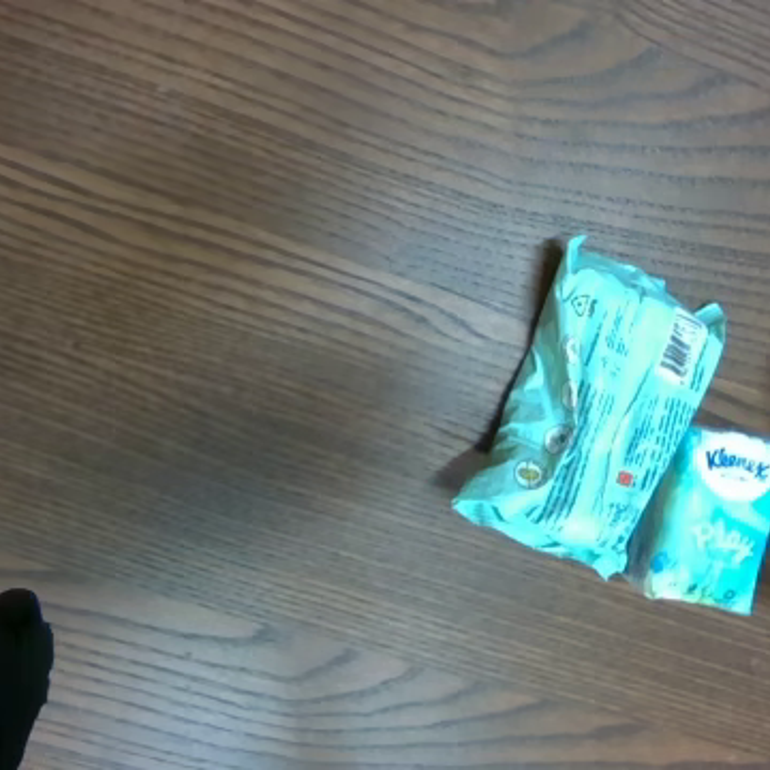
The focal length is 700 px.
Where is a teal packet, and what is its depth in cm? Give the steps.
Position in the image: (614, 375)
Endpoints: (535, 547), (654, 279)
Apparent size = √((654 − 535)² + (547 − 279)²) = 293 px
True size ≈ 11.9 cm
Depth = focal length × true size / apparent size = 700 × 11.9 / 293 = 28.4 cm
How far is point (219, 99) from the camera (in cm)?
27.3
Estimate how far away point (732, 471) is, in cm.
28.3
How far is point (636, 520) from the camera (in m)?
0.274
